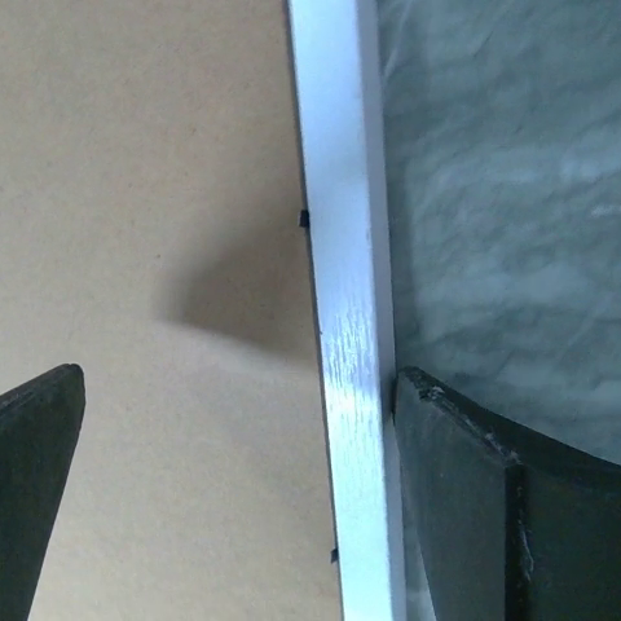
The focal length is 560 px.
What's the spacing between the jaw tips and the board seen at (25, 193), in cm? No need to be exact. It's 11 cm.
